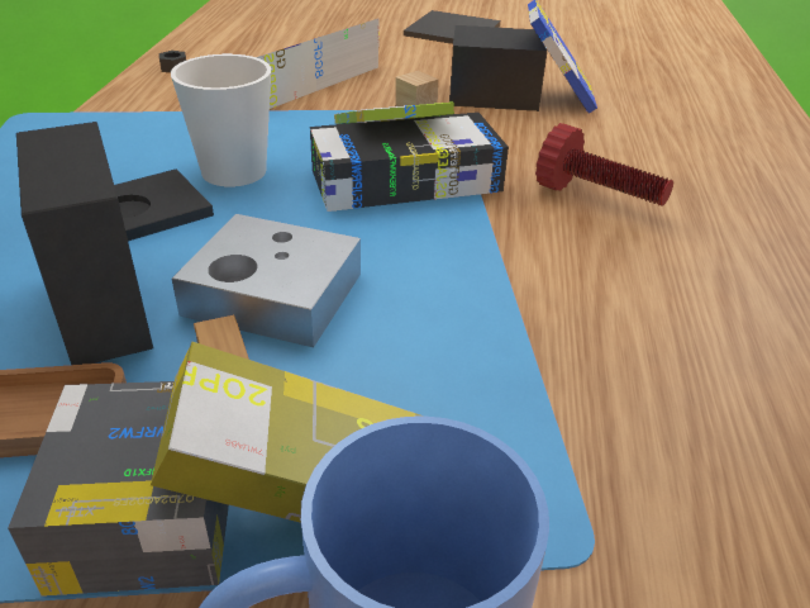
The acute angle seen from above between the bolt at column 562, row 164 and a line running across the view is 38°.
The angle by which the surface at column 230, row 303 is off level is 90°.
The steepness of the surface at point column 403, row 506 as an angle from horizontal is 90°.
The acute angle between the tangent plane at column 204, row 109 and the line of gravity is 8°.
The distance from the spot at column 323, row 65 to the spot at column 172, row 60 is 15.4cm.
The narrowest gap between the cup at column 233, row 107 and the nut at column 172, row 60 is 20.0cm.
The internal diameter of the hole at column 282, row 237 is 1.2cm.
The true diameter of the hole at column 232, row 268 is 2.8cm.
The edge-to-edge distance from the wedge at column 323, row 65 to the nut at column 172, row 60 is 9.9cm.
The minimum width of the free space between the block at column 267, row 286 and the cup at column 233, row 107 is 8.2cm.
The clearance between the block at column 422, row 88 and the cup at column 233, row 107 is 15.2cm.
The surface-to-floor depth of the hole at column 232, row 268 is 1.6cm.
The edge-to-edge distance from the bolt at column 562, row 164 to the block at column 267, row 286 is 16.5cm.
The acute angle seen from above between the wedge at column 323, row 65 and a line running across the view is 50°.
